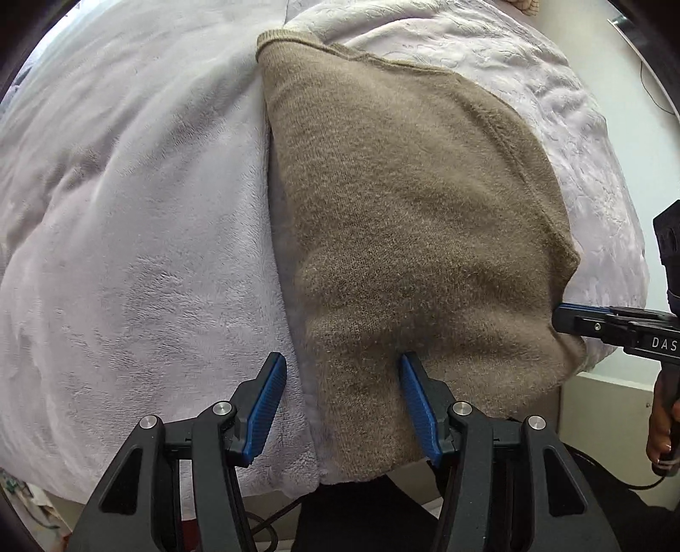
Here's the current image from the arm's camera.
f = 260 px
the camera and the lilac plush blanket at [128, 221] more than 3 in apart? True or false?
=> True
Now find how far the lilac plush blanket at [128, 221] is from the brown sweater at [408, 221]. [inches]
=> 6 in
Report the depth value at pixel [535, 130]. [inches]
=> 8 in
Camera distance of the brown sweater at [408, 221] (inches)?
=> 4 in
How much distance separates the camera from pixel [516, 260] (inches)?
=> 5 in
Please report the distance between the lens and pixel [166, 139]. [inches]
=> 5 in
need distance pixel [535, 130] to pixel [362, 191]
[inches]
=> 11 in
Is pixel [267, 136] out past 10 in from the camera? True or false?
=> False
